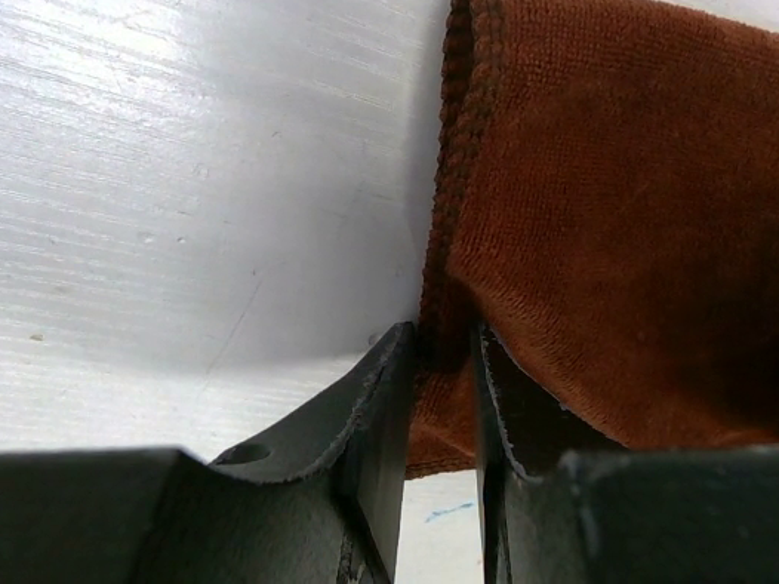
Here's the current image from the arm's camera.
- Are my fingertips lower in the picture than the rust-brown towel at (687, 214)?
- Yes
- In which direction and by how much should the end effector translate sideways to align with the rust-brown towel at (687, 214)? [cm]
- 6.3 cm right
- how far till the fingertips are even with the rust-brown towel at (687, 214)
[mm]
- Approx. 20 mm
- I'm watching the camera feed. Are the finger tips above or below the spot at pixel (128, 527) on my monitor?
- Above
